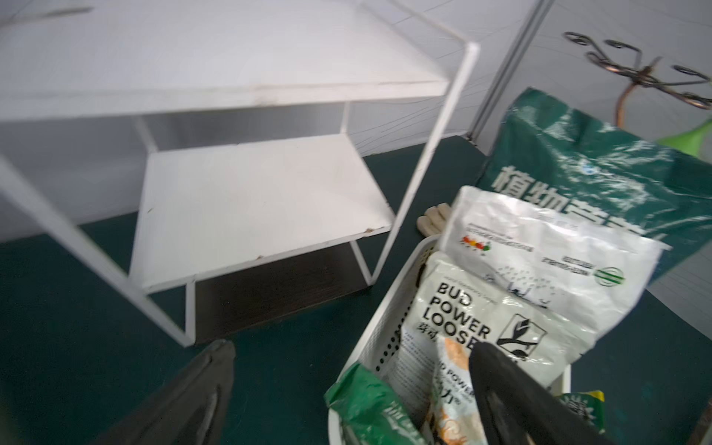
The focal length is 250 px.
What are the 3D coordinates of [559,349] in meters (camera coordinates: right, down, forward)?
(0.215, 0.130, 0.259)

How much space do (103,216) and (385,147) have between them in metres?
0.652

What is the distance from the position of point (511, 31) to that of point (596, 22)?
0.548 ft

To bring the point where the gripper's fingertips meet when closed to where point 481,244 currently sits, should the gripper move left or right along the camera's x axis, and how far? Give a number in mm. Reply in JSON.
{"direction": "right", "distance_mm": 129}

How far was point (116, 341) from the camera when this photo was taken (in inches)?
13.74

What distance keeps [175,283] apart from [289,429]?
22.6 centimetres

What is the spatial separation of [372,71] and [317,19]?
10.4cm

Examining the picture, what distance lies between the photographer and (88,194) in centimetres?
44.8

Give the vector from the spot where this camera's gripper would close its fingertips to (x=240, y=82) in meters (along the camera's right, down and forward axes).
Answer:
(-0.065, -0.123, 0.049)

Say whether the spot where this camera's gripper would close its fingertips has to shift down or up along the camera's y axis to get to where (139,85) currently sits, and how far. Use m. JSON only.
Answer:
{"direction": "up", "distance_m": 0.113}

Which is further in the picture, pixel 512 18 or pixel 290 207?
pixel 512 18

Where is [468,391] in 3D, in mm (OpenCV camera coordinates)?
(109, 153, 232)

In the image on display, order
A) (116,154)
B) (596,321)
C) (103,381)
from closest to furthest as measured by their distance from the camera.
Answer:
(596,321), (103,381), (116,154)

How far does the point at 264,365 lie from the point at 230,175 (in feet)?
0.829

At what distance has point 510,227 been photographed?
0.758 ft

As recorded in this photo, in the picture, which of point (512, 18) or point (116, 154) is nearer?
point (116, 154)

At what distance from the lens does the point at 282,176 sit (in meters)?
0.343

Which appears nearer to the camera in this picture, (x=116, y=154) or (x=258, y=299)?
(x=258, y=299)

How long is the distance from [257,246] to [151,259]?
0.332 ft

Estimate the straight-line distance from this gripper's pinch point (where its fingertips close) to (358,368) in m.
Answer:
0.157

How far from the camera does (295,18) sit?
0.748 feet

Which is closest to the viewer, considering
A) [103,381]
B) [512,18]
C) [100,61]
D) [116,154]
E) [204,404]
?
[204,404]

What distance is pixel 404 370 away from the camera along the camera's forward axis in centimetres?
30.2

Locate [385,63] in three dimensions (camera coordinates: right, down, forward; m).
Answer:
(0.027, -0.113, 0.198)

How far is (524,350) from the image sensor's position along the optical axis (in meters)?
0.266

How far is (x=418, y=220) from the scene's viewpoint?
553 mm

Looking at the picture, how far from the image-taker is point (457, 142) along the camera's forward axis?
803 mm
